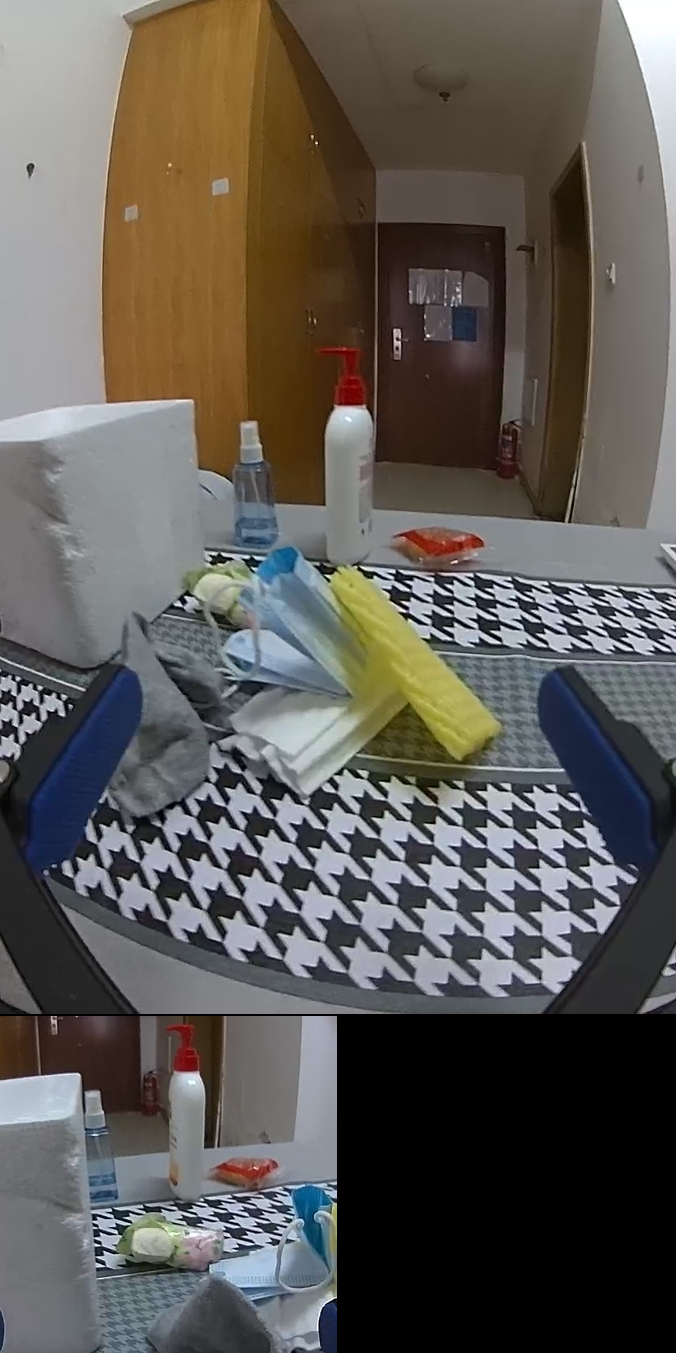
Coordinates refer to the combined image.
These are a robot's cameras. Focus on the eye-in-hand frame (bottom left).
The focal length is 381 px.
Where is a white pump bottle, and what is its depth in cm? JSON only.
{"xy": [186, 1122], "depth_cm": 40.9}
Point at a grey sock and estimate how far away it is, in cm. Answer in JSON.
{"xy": [234, 1340], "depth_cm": 21.1}
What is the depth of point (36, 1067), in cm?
338.4
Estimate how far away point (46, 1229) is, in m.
0.19
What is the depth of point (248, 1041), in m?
1.79
